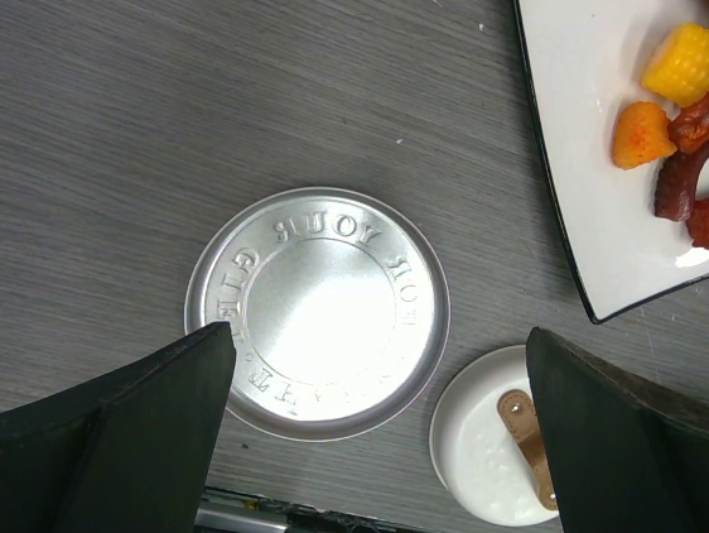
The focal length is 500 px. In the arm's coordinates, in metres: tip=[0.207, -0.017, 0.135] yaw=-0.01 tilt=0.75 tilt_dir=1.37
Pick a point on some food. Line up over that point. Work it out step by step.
Food: pixel (690, 61)
Going straight down, the gripper lands at: (341, 276)
Error right in the picture ~ 0.167 m
Error up in the picture ~ 0.110 m
Picture right, in the arm's axes = (cos(yaw), sin(yaw)) = (cos(-0.01), sin(-0.01)) = (1.000, -0.010)
Picture up, in the arm's axes = (-sin(yaw), cos(yaw)) = (0.010, 1.000)
Move = error right * picture right + error up * picture up = 0.167 * (1.000, -0.010) + 0.110 * (0.010, 1.000) = (0.168, 0.108) m
Target = tip + move = (0.207, -0.017) + (0.168, 0.108) = (0.375, 0.091) m
Length of the move = sqrt(0.168**2 + 0.108**2) = 0.200 m
Already lined up (within 0.02 m)? 0.200 >= 0.02, so no
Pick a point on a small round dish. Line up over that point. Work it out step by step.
Small round dish: pixel (328, 286)
Going straight down, the gripper lands at: (341, 276)
Error right in the picture ~ -0.007 m
Error up in the picture ~ -0.005 m
Picture right, in the arm's axes = (cos(yaw), sin(yaw)) = (cos(-0.01), sin(-0.01)) = (1.000, -0.010)
Picture up, in the arm's axes = (-sin(yaw), cos(yaw)) = (0.010, 1.000)
Move = error right * picture right + error up * picture up = -0.007 * (1.000, -0.010) + (-0.005) * (0.010, 1.000) = (-0.007, -0.005) m
Target = tip + move = (0.207, -0.017) + (-0.007, -0.005) = (0.200, -0.022) m
Length of the move = sqrt((-0.007)**2 + (-0.005)**2) = 0.009 m
Already lined up (within 0.02 m)? 0.009 < 0.02, so yes
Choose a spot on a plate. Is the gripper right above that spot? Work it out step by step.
Plate: pixel (592, 29)
Going straight down, the gripper lands at: (341, 276)
Error right in the picture ~ 0.129 m
Error up in the picture ~ 0.130 m
Picture right, in the arm's axes = (cos(yaw), sin(yaw)) = (cos(-0.01), sin(-0.01)) = (1.000, -0.010)
Picture up, in the arm's axes = (-sin(yaw), cos(yaw)) = (0.010, 1.000)
Move = error right * picture right + error up * picture up = 0.129 * (1.000, -0.010) + 0.130 * (0.010, 1.000) = (0.130, 0.129) m
Target = tip + move = (0.207, -0.017) + (0.130, 0.129) = (0.337, 0.112) m
Length of the move = sqrt(0.130**2 + 0.129**2) = 0.183 m
Lined up (within 0.02 m)? 0.183 >= 0.02, so no
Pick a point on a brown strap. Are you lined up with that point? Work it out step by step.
Brown strap: pixel (516, 408)
Going straight down, the gripper lands at: (341, 276)
Error right in the picture ~ 0.094 m
Error up in the picture ~ -0.071 m
Picture right, in the arm's axes = (cos(yaw), sin(yaw)) = (cos(-0.01), sin(-0.01)) = (1.000, -0.010)
Picture up, in the arm's axes = (-sin(yaw), cos(yaw)) = (0.010, 1.000)
Move = error right * picture right + error up * picture up = 0.094 * (1.000, -0.010) + (-0.071) * (0.010, 1.000) = (0.093, -0.072) m
Target = tip + move = (0.207, -0.017) + (0.093, -0.072) = (0.300, -0.089) m
Length of the move = sqrt(0.093**2 + (-0.072)**2) = 0.118 m
Lined up (within 0.02 m)? 0.118 >= 0.02, so no
